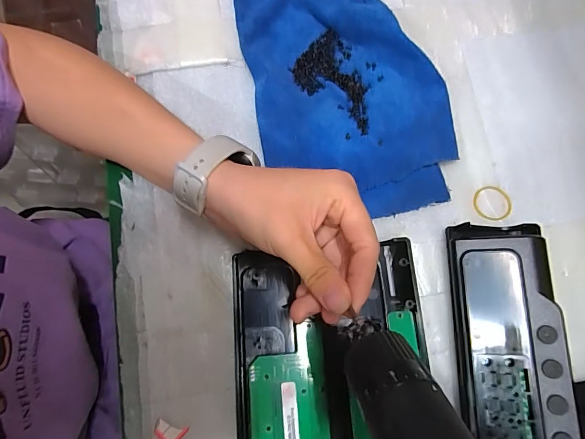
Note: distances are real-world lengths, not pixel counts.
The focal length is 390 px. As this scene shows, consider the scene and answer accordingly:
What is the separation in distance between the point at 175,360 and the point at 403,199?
21.8cm

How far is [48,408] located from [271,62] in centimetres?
30.5

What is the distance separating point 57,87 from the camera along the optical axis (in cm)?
28.0

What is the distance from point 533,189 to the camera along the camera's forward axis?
0.32 meters

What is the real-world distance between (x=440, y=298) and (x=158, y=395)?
0.23 m

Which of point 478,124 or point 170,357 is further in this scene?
point 478,124

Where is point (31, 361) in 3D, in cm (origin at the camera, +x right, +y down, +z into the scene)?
(-16.7, 9.1, 25.0)

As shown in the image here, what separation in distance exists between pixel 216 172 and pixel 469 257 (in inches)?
7.50

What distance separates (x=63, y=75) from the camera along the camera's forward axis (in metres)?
0.28

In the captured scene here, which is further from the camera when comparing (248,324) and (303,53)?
(303,53)

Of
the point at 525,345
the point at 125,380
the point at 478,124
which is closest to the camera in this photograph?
the point at 525,345

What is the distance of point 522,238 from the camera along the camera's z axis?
11.05 inches

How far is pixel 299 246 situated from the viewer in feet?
0.73

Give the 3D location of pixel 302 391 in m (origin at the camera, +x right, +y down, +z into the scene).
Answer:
(0.007, 0.123, 0.278)

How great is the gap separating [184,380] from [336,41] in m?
0.31

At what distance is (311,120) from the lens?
1.103 feet

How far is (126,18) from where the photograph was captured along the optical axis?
358mm

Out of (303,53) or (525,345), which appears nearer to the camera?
(525,345)

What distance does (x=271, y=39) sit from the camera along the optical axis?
1.139 ft

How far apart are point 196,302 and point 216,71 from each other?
0.20m

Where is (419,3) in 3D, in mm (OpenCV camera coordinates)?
(121, -206, 371)

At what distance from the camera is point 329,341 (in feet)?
0.95

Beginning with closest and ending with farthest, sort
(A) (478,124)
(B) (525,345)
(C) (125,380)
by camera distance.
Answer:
(B) (525,345) → (C) (125,380) → (A) (478,124)
